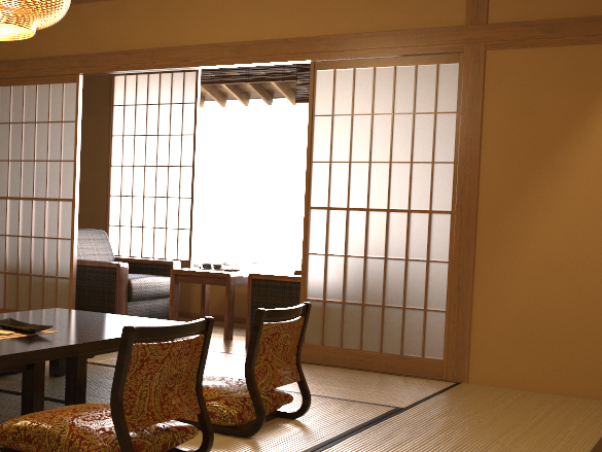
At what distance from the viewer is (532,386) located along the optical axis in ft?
17.3

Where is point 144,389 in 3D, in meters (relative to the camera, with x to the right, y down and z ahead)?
(-0.54, 0.56, 3.08)

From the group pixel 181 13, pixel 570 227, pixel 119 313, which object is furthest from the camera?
pixel 119 313

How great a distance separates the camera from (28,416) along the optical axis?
3.28 meters

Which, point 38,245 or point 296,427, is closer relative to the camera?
point 296,427

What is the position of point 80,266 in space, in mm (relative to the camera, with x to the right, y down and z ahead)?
(-1751, 318, 7136)

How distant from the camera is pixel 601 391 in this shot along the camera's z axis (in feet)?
16.8

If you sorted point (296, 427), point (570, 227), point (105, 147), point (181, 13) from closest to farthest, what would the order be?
point (296, 427) → point (570, 227) → point (181, 13) → point (105, 147)

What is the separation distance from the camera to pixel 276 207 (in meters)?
14.7

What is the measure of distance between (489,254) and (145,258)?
3.43 meters

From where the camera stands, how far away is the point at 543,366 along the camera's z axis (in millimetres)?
5257

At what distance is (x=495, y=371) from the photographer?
5372 mm

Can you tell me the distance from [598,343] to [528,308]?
16.2 inches

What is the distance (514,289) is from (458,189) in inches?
26.0

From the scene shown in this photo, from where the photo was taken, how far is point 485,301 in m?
5.40

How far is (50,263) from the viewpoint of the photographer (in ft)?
31.8

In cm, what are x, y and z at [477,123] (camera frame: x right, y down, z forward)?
(102, -59, 543)

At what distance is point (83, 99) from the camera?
8.81m

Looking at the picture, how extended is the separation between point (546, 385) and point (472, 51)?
1956 mm

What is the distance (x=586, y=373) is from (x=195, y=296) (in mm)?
3975

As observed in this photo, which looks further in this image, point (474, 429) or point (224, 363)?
point (224, 363)

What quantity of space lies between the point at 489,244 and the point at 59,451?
3085mm

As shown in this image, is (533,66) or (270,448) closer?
(270,448)
